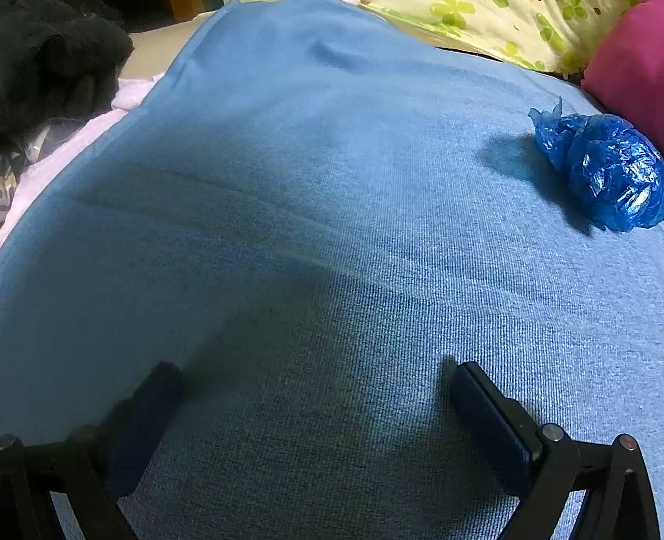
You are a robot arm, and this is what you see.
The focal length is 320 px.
For this image, determine the depth of the surface at [256, 194]. I need it in centimetres. Roughly is fine. Reply in plain English.
=> The surface at [256, 194] sits about 17 centimetres away.
By how much does the camera's distance to the surface at [131, 95] exceed its distance to the surface at [205, 492] in centimetres? Roughly is fine. Reply in plain English.
=> by 26 centimetres
The blue blanket at [294, 188] to the surface at [131, 95], how far in centimetres? Roughly is fine. Reply in plain English.
=> That's roughly 38 centimetres.
